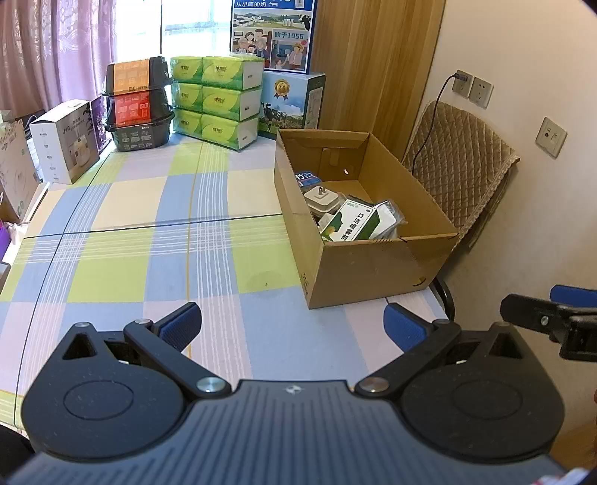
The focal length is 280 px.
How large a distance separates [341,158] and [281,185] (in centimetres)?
17.7

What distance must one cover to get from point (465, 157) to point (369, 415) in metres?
0.924

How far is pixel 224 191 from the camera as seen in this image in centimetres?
58.1

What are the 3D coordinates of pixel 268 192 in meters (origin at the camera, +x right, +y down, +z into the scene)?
(-0.051, -0.097, 0.596)

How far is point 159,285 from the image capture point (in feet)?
1.285

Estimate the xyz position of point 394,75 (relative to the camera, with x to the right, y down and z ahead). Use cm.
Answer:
(37.5, -59.0, 84.7)

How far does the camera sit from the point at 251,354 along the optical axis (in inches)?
13.08

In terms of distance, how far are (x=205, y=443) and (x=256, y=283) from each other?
1.252 feet

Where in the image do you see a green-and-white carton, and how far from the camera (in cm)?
(349, 224), 39.5 cm

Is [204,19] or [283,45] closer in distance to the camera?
[283,45]

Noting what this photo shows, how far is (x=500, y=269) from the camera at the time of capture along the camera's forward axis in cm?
71.9

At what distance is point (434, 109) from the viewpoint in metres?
0.802

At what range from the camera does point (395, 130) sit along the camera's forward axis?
1023 mm

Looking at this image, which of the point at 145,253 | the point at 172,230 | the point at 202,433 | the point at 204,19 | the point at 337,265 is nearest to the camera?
the point at 202,433

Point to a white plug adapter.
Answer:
[324,197]

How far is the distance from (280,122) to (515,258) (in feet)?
2.723

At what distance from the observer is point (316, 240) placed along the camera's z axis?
0.326 metres

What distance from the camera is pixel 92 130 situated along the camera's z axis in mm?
568

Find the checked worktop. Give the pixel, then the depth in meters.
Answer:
[149, 253], 0.435 meters

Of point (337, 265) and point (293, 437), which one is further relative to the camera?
point (337, 265)
